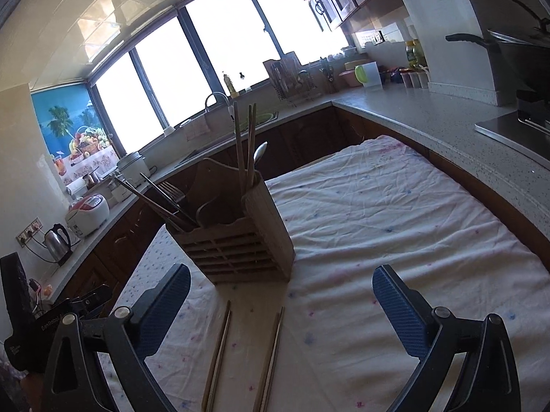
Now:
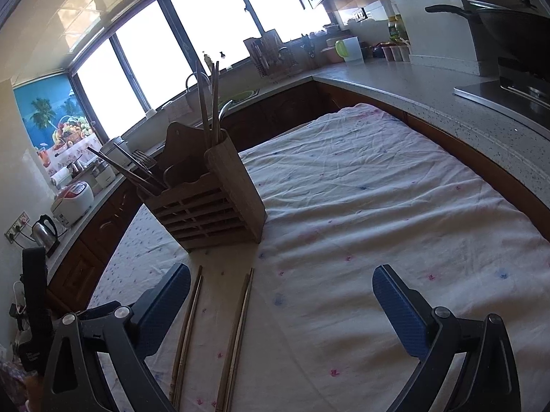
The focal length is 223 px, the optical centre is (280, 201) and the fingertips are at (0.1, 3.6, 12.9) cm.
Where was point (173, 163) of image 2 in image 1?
[205, 201]
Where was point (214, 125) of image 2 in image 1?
[249, 167]
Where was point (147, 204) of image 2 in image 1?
[175, 237]
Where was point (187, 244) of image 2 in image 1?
[214, 278]
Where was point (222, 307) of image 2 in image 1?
[252, 343]
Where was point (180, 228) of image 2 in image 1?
[209, 263]
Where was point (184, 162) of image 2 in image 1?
[215, 200]
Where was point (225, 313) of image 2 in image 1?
[255, 348]
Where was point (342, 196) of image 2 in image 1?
[368, 238]
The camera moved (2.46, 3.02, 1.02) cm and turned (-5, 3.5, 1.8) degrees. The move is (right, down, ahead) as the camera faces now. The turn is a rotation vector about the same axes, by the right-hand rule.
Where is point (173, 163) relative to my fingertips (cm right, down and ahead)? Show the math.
Same point in image 1: (205, 201)
Lens distortion: too large to triangulate
Depth by eye ≈ 30.8 cm
Right of the camera ≈ -16.2 cm
Down from the camera ≈ -5.8 cm
From the fingertips = (right, down, depth) − fingertips = (-16.2, -5.8, 30.8) − (0.1, 3.6, 12.9) = (-16.3, -9.4, 17.9) cm
Between the fingers? no
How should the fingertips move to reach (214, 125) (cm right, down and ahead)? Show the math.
Same point in image 1: (249, 167)
Lens distortion: too large to triangulate
Depth by eye ≈ 24.6 cm
Right of the camera ≈ -7.8 cm
Down from the camera ≈ -9.1 cm
From the fingertips = (right, down, depth) − fingertips = (-7.8, -9.1, 24.6) − (0.1, 3.6, 12.9) = (-7.9, -12.7, 11.7) cm
Between the fingers? no
